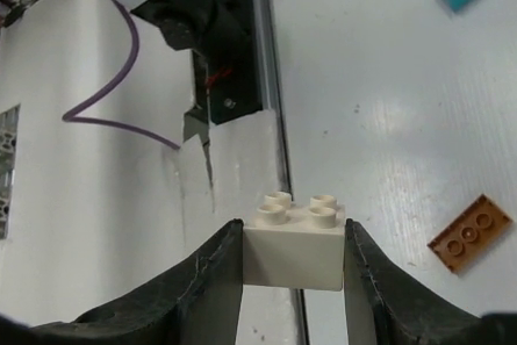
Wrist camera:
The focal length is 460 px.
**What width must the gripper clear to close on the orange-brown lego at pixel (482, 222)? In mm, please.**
Just about 32 mm.

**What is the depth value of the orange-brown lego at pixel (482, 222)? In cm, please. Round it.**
37 cm.

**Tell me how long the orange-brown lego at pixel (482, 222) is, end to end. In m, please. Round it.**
Looks like 0.06 m.

